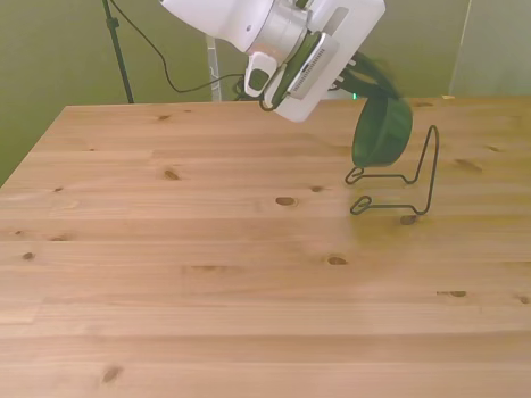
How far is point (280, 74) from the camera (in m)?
0.57
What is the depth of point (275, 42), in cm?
53.2
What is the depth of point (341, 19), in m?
0.54
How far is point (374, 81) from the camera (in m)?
0.60
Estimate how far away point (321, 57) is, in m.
0.57
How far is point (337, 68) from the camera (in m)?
0.58
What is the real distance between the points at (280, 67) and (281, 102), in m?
0.06
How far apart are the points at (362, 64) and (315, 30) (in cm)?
8.2
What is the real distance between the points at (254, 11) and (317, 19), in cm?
8.0
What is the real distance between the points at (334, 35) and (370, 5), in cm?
5.4
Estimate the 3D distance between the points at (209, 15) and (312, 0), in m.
0.13
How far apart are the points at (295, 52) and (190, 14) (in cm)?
13.4
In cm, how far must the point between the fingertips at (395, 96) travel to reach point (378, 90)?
3.3
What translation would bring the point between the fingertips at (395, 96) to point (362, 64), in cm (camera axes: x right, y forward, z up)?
-5.5, -4.1, 3.8
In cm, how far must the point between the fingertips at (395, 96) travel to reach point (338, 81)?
8.9
